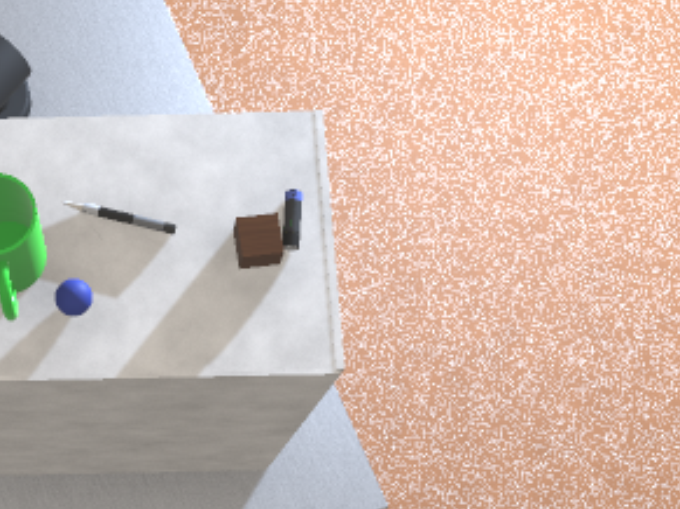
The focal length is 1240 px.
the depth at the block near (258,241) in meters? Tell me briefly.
About 1.01 m from the camera.
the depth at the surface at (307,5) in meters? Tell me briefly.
About 2.72 m from the camera.
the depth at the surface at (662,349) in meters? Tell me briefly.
About 2.61 m from the camera.
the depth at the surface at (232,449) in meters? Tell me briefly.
About 1.40 m from the camera.
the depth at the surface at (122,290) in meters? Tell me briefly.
About 1.02 m from the camera.
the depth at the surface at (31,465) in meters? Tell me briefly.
About 1.46 m from the camera.
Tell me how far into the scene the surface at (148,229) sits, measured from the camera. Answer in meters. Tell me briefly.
Depth: 1.04 m.
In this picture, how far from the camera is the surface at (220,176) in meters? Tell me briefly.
The depth is 1.06 m.
